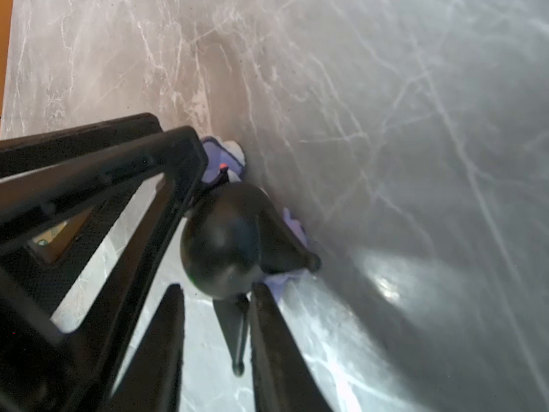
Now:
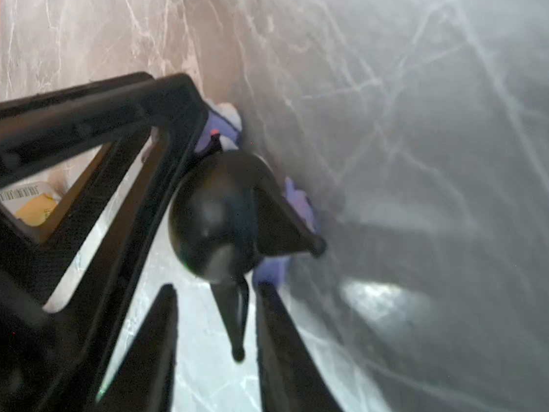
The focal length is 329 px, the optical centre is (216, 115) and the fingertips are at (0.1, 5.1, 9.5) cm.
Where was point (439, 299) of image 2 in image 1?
[409, 324]
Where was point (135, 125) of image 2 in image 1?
[147, 173]
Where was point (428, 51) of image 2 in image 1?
[405, 115]
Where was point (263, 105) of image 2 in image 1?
[265, 143]
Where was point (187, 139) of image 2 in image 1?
[189, 184]
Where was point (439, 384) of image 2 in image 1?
[407, 399]
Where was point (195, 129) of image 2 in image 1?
[195, 176]
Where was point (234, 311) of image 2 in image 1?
[234, 327]
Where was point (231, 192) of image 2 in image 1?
[237, 219]
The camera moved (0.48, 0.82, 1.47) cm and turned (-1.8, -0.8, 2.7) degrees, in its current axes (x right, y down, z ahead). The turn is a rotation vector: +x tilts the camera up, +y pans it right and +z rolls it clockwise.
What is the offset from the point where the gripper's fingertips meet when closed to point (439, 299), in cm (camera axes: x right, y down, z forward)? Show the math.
Match in image 1: (409, 324)
Lens distortion: small
Corrected for the turn = (409, 324) rotated by (1.8, 0.8, -2.7) degrees = (421, 302)
Parallax in x = 421 - 439 = -18 px
Pixels from centre = 421 - 216 = 205 px
Depth = (focal length * move right - pixels from centre * move ahead) / parallax = (329 * 0.48 - 205 * 1.47) / (-18) = (157.92 - 301.35) / (-18) = -143.43 / (-18) = 8.0 cm
Right of the camera ≈ 5.4 cm
Down from the camera ≈ 4.2 cm
From the fingertips = (right, down, depth) - fingertips = (5.4, 4.2, 8.0) - (0.1, 5.1, 9.5) = (5.3, -0.9, -1.5) cm
Between the fingers? no
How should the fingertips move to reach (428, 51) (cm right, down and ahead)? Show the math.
Match in image 1: (405, 115)
Lens distortion: small, but non-square pixels can throw off triangulation
Estimated depth ≈ 7.6 cm
Right of the camera = (x - centre x) * depth / focal length = (428 - 216) * 7.6 / 329 = 4.9 cm
Down from the camera = (y - centre y) * depth / focal length = (51 - 115) * 7.6 / 329 = -1.5 cm
From the fingertips = (right, down, depth) - fingertips = (4.9, -1.5, 7.6) - (0.1, 5.1, 9.5) = (4.8, -6.6, -1.9) cm
Between the fingers? no
